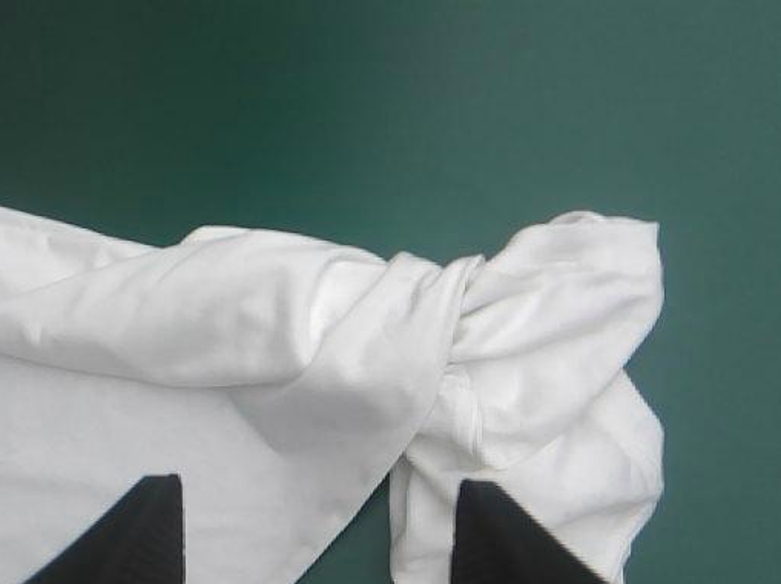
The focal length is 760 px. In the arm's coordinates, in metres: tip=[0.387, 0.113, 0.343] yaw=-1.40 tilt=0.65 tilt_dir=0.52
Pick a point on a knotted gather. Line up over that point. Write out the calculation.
Knotted gather: at (434, 307)
Going straight down, the gripper lands at: (441, 525)
Error right in the picture ≈ 0.003 m
Error up in the picture ≈ 0.093 m
Picture right, in the arm's axes = (cos(yaw), sin(yaw)) = (cos(-1.40), sin(-1.40)) = (0.170, -0.985)
Picture up, in the arm's axes = (-sin(yaw), cos(yaw)) = (0.985, 0.170)
Move = error right × picture right + error up × picture up = 0.003 × (0.170, -0.985) + 0.093 × (0.985, 0.170) = (0.092, 0.013) m
Goal = tip + move = (0.387, 0.113) + (0.092, 0.013) = (0.479, 0.126) m
Distance to move = √(0.092² + 0.013²) = 0.093 m
Lined up to begin with (within 0.02 m)? 0.093 ≥ 0.02, so no
